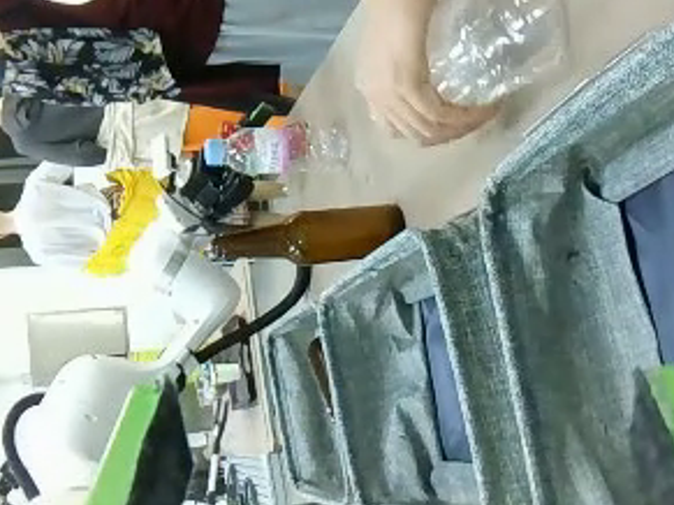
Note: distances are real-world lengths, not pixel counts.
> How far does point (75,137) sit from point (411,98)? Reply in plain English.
About 249.3 centimetres.
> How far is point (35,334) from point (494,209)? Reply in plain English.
roughly 544.9 centimetres
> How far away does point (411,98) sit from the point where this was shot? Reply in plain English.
Maybe 61.2 centimetres.
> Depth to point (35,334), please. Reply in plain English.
545.8 centimetres.
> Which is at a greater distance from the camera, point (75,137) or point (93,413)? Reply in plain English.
Point (75,137) sits farther back.
